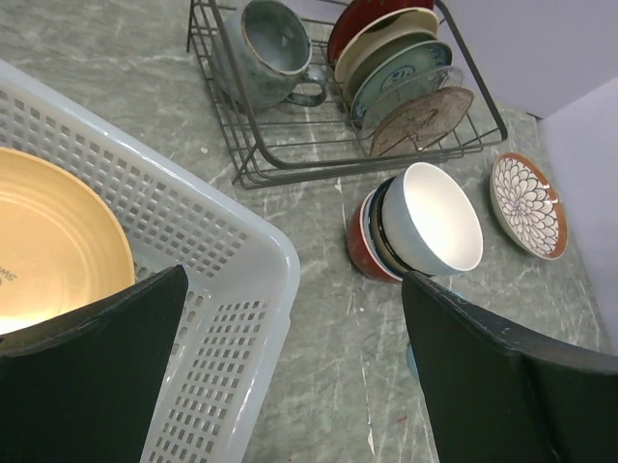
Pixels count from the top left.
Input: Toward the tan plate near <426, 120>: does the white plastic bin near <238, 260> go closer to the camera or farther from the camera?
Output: Farther.
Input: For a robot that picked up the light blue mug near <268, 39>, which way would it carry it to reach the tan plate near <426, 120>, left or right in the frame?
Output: Right.
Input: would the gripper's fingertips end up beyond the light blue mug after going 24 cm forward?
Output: No.
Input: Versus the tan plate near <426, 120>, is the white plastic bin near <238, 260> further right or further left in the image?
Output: Left.
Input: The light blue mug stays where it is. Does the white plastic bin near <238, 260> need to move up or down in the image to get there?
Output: Up.
